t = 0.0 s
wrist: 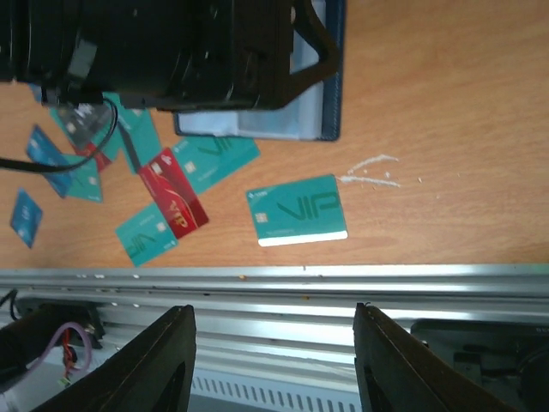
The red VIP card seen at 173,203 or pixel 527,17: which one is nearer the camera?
pixel 527,17
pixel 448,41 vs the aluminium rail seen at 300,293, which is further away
the aluminium rail seen at 300,293
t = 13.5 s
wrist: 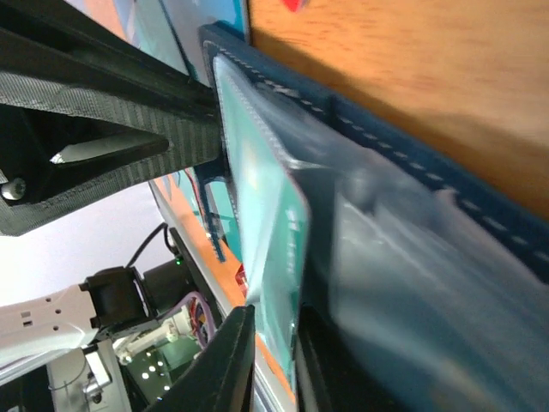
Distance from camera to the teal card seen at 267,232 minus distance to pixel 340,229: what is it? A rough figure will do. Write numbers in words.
two centimetres
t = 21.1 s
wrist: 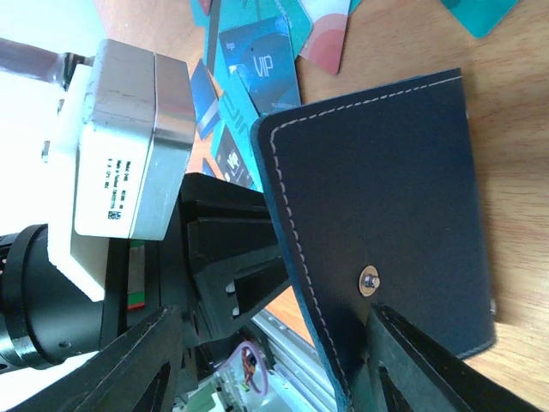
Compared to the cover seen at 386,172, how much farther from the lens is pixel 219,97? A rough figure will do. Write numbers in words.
nineteen centimetres
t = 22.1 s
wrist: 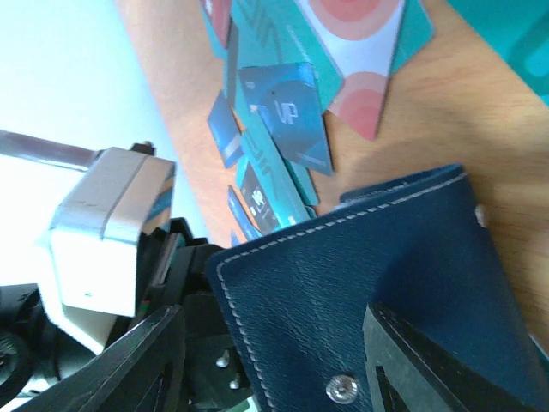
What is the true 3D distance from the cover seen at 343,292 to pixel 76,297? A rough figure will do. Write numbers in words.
eight centimetres
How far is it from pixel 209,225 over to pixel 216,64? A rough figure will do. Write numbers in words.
forty-three centimetres
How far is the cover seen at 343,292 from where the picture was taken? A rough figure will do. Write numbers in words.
nine centimetres
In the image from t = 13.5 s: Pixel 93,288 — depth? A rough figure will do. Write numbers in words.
forty-one centimetres
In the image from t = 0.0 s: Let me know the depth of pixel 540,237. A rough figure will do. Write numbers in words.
twenty-two centimetres
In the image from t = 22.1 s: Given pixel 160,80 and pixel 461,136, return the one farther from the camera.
pixel 160,80
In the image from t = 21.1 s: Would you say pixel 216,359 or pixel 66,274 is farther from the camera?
pixel 216,359
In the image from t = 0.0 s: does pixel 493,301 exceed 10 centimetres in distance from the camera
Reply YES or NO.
YES
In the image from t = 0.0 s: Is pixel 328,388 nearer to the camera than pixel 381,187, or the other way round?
pixel 381,187
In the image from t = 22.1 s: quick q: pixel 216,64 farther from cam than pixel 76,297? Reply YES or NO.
YES
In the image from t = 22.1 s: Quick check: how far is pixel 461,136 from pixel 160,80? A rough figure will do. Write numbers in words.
forty-seven centimetres
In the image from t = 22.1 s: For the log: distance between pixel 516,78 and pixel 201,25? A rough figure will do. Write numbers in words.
twenty-two centimetres
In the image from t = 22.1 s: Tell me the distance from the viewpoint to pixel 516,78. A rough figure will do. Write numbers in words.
eight centimetres
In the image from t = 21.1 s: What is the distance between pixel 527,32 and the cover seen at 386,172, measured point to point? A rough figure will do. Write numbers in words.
five centimetres
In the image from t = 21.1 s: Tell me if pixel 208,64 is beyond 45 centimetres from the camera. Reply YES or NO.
NO
